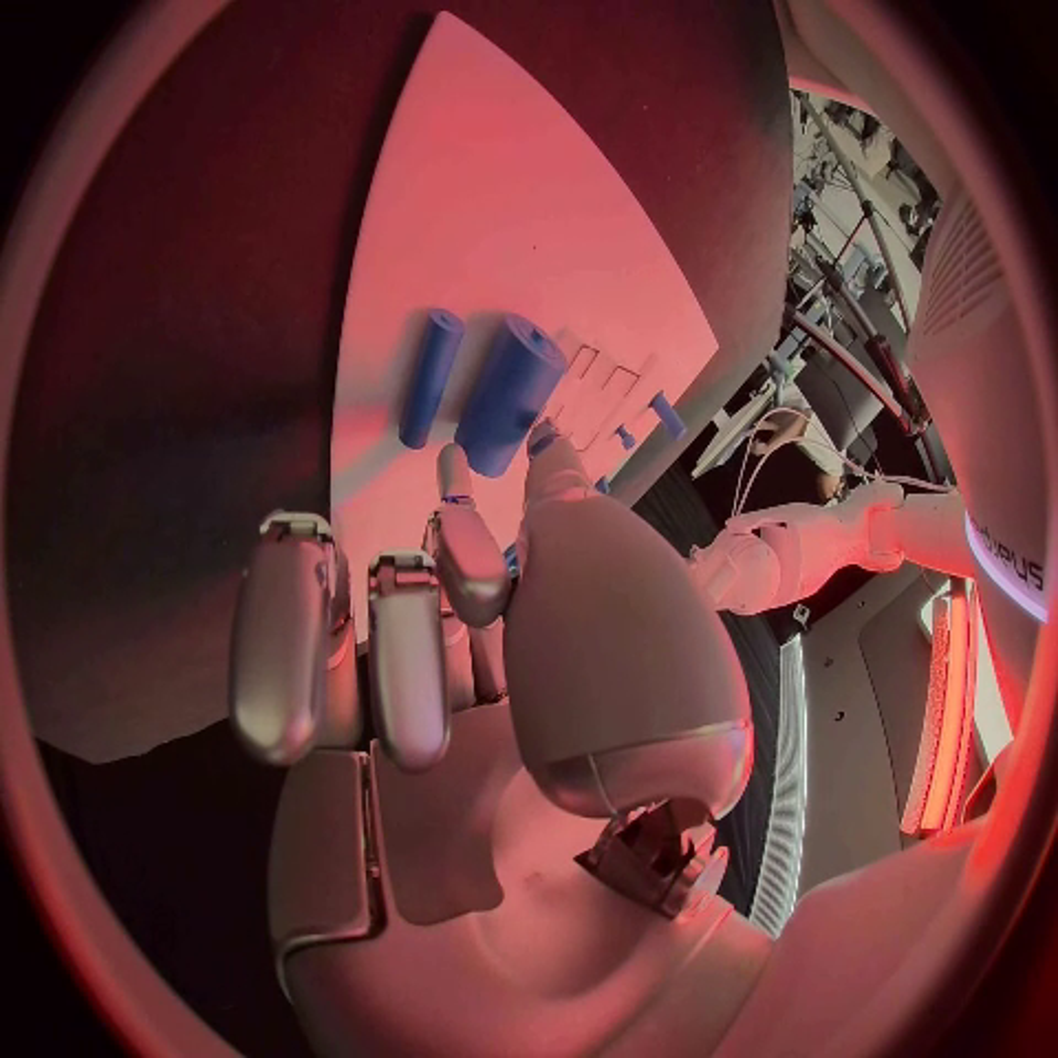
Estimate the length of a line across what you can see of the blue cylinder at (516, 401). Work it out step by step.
Physical span: about 3.0 cm
Edge pixels: (477, 384), (539, 412)
Span in the image = sqrt((539 - 477)^2 + (412 - 384)^2) = 68 px
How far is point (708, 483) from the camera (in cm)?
227.0
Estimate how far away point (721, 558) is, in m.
0.33
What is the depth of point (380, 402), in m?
0.11
